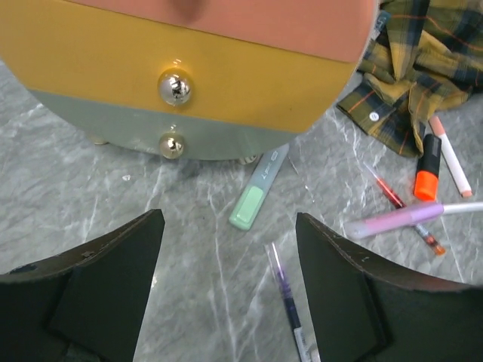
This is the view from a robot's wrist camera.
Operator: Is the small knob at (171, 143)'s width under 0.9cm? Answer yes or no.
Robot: no
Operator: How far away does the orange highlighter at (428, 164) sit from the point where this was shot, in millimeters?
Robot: about 382mm
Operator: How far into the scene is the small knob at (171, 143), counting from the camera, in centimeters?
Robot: about 25.3cm
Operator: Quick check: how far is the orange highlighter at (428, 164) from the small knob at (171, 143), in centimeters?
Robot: about 33.0cm
